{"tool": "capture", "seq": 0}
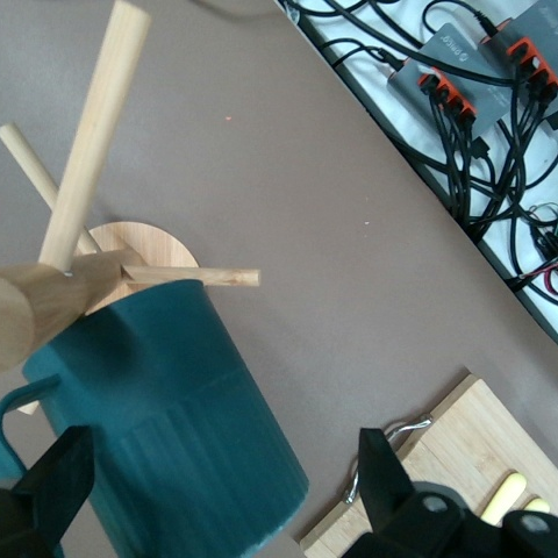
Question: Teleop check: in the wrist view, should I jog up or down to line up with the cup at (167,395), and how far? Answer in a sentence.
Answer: In the wrist view, the vertical jog that puts the tool tip in line with the cup at (167,395) is 25mm up.

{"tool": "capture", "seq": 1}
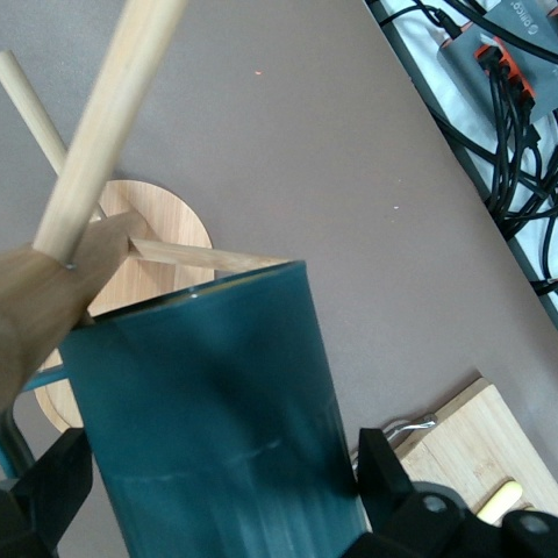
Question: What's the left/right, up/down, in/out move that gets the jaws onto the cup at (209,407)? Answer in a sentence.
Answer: The displacement from the fingertips to the cup at (209,407) in the end-effector frame is 0mm left, 36mm up and 49mm back.

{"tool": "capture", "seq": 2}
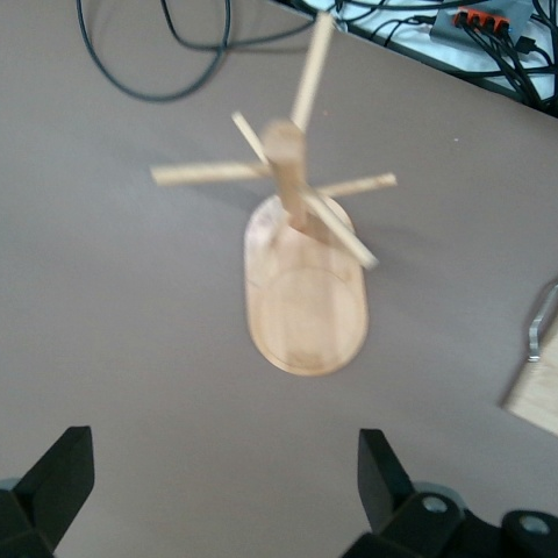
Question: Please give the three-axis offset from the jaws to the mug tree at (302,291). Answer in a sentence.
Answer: Your fingertips get to the mug tree at (302,291) if you move the hand 68mm right, 21mm up and 371mm forward.

